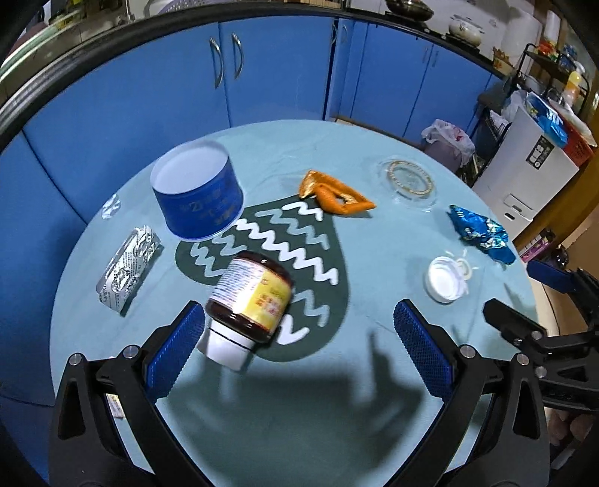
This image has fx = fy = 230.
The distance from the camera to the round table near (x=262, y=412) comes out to 12 cm.
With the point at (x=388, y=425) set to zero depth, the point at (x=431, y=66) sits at 73 cm.
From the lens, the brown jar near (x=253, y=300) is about 12 cm away.
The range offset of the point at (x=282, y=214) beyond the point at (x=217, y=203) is 3 cm.
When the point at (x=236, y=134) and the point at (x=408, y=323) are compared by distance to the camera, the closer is the point at (x=408, y=323).
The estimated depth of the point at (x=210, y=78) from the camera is 34 cm.
